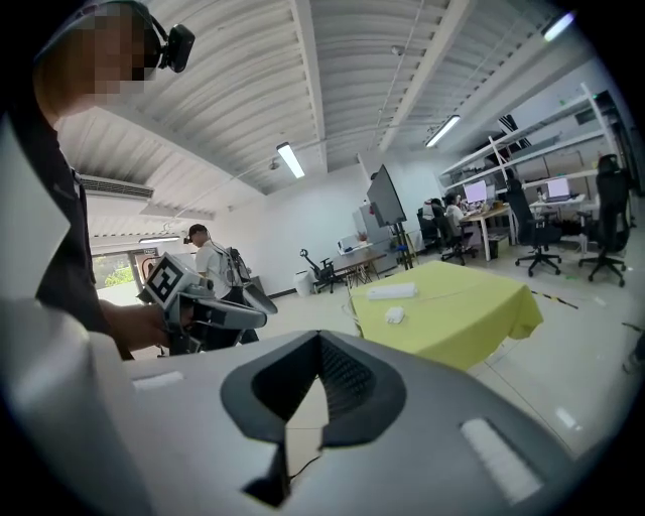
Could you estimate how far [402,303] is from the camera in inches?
21.35

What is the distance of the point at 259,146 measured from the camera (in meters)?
2.067

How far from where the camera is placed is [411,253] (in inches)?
128.72

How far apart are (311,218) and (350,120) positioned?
7.478 ft

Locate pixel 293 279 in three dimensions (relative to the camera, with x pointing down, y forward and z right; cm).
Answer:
(55.5, 346.3, -66.2)

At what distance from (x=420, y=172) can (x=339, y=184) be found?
7.387 ft

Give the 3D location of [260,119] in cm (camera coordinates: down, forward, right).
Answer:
(-180.8, 152.4, -81.8)

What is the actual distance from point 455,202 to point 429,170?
74.74 inches

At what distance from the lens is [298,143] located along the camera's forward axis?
2361 millimetres

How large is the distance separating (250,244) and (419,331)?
419.4 centimetres

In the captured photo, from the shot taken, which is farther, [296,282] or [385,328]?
[296,282]

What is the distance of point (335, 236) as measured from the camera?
3.737 meters

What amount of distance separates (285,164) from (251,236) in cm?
204.7

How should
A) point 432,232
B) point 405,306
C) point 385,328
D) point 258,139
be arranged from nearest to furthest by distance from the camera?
point 385,328
point 405,306
point 258,139
point 432,232

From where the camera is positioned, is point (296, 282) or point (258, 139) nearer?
point (258, 139)

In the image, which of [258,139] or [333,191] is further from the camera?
[333,191]

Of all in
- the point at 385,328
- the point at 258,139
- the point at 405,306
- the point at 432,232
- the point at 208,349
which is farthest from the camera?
the point at 432,232

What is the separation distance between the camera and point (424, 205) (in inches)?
91.15

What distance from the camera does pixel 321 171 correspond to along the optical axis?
360.5cm

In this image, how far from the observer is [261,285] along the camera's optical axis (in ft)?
13.069

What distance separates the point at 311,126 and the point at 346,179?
5.809ft

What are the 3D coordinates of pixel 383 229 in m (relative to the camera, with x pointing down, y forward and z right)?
(-0.559, 3.046, 1.288)

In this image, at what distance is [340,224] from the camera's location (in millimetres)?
3701
